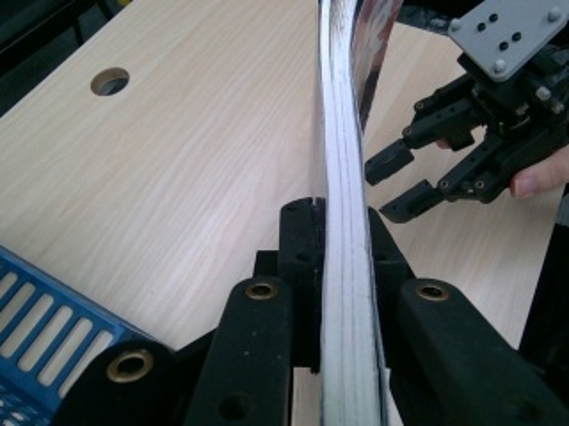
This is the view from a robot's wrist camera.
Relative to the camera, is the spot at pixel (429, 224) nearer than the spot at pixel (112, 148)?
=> Yes
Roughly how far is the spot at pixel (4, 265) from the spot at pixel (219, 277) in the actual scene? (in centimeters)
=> 21.2
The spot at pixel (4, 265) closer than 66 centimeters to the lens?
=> Yes
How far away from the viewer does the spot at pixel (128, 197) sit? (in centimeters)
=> 40.2
